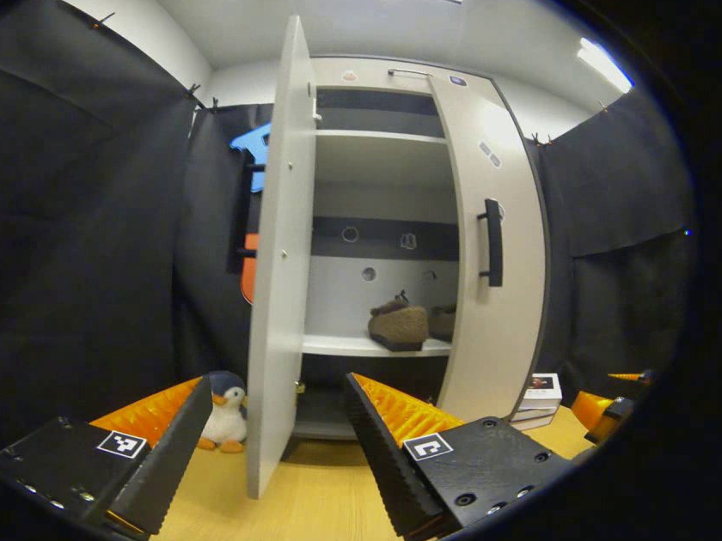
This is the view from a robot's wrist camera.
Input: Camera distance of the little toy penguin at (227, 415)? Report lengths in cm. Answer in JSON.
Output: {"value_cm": 55.0}
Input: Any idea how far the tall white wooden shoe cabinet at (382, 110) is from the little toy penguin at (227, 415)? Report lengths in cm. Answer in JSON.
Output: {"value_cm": 101.5}
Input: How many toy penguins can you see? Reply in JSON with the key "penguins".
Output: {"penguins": 1}
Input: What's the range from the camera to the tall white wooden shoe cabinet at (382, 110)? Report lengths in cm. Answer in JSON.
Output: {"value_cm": 64.5}
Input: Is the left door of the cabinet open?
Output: Yes, it's open.
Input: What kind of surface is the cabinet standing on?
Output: A light wooden surface.
